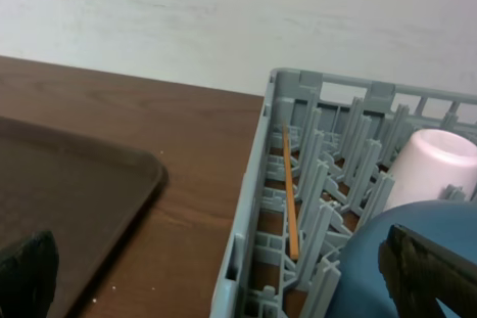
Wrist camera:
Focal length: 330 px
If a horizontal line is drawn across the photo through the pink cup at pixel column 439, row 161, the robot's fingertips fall below it.
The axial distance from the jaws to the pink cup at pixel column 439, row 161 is 16.7 cm.
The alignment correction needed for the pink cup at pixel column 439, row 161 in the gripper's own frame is 18.5 cm right and 6.1 cm down.
